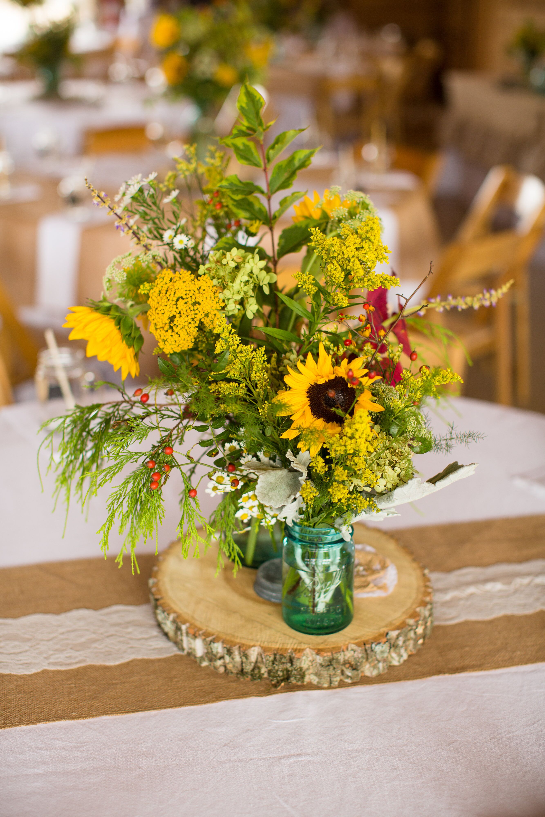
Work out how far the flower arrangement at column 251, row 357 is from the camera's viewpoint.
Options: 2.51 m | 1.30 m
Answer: 1.30 m
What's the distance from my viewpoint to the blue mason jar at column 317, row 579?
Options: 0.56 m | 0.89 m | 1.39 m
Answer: 1.39 m
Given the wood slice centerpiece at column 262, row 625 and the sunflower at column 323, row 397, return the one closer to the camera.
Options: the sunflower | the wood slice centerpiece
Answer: the sunflower
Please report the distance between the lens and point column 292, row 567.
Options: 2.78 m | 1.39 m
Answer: 1.39 m
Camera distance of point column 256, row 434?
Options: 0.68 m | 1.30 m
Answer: 1.30 m
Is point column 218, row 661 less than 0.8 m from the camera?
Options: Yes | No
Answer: No
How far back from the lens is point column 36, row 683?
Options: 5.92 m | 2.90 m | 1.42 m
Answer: 1.42 m
